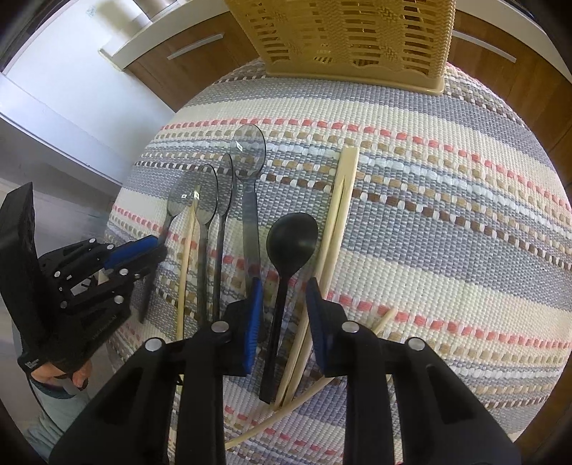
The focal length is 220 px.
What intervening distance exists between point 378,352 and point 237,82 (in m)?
0.27

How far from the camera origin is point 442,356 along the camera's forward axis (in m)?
0.10

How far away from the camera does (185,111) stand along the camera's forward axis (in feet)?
0.74

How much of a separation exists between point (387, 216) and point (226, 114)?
0.592 ft

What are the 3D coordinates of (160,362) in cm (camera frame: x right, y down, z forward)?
(-4.3, 4.5, 5.7)

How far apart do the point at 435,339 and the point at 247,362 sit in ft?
0.37

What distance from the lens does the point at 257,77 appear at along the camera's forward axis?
0.644 feet

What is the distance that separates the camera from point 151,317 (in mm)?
174

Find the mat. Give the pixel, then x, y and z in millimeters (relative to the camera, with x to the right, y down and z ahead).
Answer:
(447, 222), at (104, -7, 113)

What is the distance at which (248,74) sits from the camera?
203 millimetres

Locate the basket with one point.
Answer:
(358, 36)

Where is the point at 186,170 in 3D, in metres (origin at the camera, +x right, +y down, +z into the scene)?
(-0.098, -0.062, 0.196)

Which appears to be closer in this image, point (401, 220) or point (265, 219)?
point (401, 220)

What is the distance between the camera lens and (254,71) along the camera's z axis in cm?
20.1

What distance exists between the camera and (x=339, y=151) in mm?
147

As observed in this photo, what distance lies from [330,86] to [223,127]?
109mm

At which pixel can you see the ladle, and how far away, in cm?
[291, 240], 13.3 cm

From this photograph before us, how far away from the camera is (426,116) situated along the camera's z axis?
129 mm

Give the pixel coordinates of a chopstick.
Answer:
[185,264]

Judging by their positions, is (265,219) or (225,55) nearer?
(265,219)
